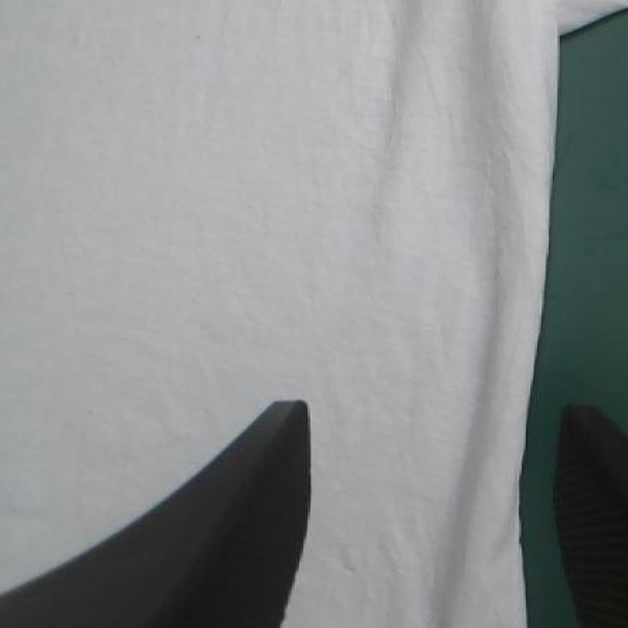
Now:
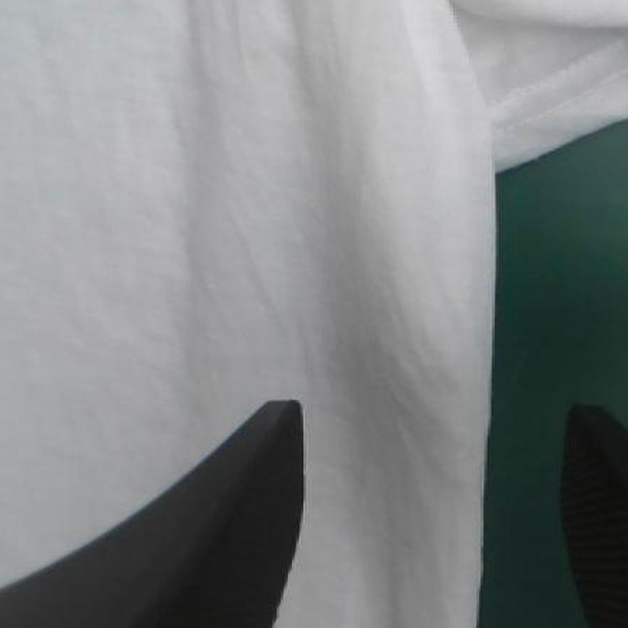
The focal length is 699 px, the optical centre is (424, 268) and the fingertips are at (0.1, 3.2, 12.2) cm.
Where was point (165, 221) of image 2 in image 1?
[381, 70]
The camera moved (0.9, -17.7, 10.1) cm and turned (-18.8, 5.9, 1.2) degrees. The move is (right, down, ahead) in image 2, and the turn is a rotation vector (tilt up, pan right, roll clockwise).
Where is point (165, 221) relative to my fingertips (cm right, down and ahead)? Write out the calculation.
Same point in image 1: (381, 70)
Lens distortion: small
Corrected for the turn = (381, 70) rotated by (18.8, -5.9, -1.2) degrees = (286, -218)
Disparity in y = -218 − 221 = -439 px
Pixels from centre = -218 − 268 = -486 px
Depth = (focal length × move down − pixels from centre × move ahead) / disparity = (699 × (-17.7) − (-486) × 10.1) / (-439) = (-12372.3 − (-4908.6)) / (-439) = -7463.7 / (-439) = 17.0 cm
Right of the camera = (x − centre x) × depth / focal length = (165 − 424) × 17.0 / 699 = -6.3 cm
Down from the camera = (y − centre y) × depth / focal length = (221 − 268) × 17.0 / 699 = -1.1 cm
From the fingertips = (right, down, depth) − fingertips = (-6.3, -1.1, 17.0) − (0.1, 3.2, 12.2) = (-6.4, -4.3, 4.8) cm
Between the fingers? no
